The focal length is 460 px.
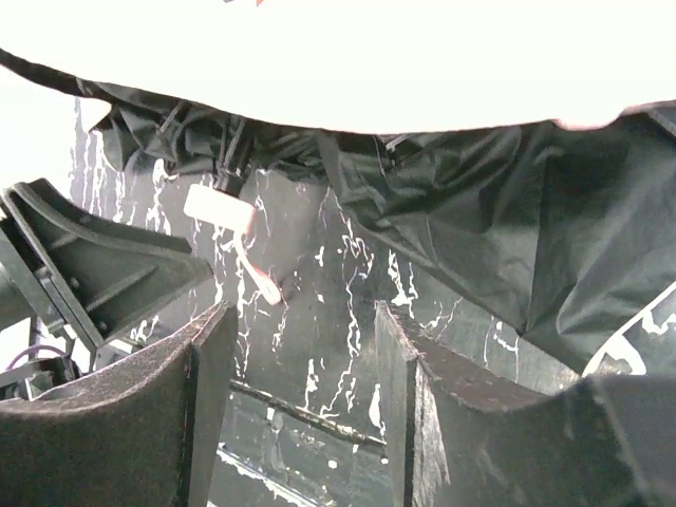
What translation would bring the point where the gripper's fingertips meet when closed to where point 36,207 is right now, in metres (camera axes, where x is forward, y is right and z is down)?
(0.085, -0.147, -0.043)

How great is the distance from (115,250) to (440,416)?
245 mm

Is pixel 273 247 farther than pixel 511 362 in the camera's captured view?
Yes

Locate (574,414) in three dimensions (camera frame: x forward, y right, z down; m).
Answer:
(0.037, 0.019, 0.013)

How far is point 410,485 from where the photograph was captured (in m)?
0.08

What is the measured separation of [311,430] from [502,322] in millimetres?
187

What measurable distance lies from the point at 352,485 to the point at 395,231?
0.20m

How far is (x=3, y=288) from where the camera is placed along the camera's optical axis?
253mm

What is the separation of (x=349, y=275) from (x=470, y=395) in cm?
29.4

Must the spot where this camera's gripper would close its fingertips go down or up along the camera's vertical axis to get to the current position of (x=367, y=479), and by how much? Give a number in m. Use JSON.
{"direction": "down", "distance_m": 0.154}

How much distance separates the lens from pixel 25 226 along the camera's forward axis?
233mm

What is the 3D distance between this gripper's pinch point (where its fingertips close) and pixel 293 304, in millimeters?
252

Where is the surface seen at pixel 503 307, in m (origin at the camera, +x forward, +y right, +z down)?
(0.292, 0.105, 0.035)

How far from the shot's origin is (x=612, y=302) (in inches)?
10.08

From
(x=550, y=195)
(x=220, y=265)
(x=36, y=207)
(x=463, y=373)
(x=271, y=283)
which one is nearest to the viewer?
(x=463, y=373)

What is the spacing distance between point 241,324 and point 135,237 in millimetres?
189

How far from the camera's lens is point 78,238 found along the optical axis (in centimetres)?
24.9

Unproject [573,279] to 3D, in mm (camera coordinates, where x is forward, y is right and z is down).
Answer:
(270, 138, 15)

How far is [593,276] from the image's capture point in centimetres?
26.4

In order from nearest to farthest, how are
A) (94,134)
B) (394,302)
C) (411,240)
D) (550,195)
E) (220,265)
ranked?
1. (550,195)
2. (411,240)
3. (394,302)
4. (220,265)
5. (94,134)

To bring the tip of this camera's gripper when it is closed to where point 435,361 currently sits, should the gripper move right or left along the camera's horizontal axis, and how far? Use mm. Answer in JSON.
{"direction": "right", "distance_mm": 31}

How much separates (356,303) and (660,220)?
203 mm

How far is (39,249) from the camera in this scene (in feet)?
0.78

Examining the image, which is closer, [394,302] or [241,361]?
[394,302]

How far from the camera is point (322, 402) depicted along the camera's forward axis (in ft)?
1.23

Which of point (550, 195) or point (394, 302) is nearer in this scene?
point (550, 195)

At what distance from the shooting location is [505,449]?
0.05 meters
